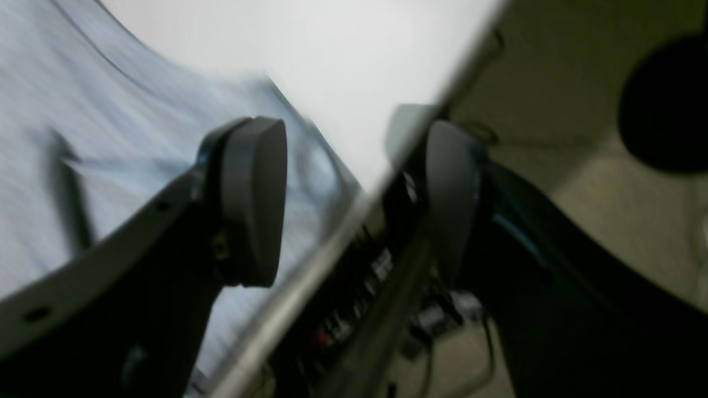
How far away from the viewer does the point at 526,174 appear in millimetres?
818

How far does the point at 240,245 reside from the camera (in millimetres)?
88

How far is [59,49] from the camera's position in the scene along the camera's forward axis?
0.696ft

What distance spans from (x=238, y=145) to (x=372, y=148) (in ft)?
0.28

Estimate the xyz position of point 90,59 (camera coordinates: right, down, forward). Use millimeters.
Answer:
(-145, -77, 206)

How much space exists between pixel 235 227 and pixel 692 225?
37.24 inches

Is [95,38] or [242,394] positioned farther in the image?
[242,394]

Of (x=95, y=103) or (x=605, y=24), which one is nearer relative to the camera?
(x=95, y=103)

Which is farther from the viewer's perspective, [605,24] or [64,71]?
[605,24]

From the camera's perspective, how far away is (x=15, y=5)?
0.21 metres

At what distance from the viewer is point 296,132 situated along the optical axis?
17.6 centimetres

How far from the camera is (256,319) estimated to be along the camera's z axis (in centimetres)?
23.5

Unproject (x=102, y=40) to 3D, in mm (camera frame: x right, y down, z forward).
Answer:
(-133, -84, 198)

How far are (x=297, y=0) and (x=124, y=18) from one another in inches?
3.86

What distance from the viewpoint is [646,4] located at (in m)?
0.64

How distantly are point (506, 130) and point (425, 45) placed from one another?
2.376ft

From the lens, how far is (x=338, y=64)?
0.515 feet
